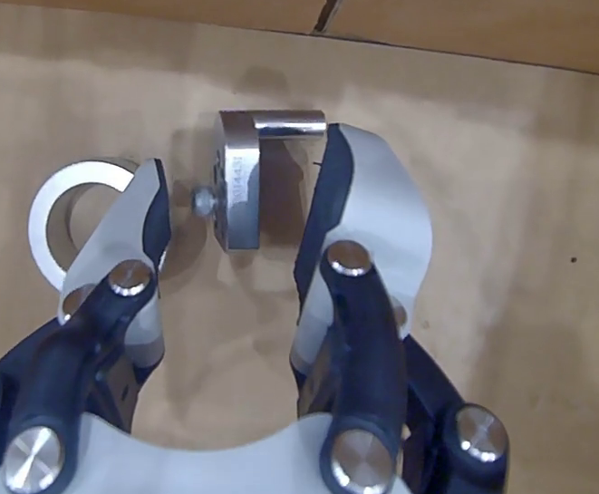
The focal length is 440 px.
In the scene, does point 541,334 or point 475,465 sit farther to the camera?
point 541,334

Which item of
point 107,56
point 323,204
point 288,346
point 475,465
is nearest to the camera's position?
point 475,465

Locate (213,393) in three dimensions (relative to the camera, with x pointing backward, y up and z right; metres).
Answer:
(-0.165, -0.053, -0.032)

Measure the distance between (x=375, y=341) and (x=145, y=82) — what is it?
0.111 metres

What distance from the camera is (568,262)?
15.8 cm

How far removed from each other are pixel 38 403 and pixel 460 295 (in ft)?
0.435

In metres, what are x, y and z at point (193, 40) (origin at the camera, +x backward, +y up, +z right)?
(-0.132, 0.068, -0.035)

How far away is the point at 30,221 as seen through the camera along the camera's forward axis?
0.450 ft

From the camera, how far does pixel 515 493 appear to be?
0.181 meters

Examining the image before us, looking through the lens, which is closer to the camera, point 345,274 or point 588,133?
point 345,274

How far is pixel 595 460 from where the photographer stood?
179 mm

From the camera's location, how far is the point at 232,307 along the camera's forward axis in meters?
0.157

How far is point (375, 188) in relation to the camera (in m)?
0.099

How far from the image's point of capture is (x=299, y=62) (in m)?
0.136

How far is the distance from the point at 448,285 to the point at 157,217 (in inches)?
3.92

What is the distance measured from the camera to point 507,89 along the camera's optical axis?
0.467 ft

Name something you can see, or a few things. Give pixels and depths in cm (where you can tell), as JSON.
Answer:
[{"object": "box floor", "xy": [557, 245], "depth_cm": 15.7}, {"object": "flat metal ring", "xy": [77, 172]}, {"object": "side peg", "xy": [239, 190], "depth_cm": 12.1}]

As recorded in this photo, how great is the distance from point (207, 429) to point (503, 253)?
12.0 centimetres
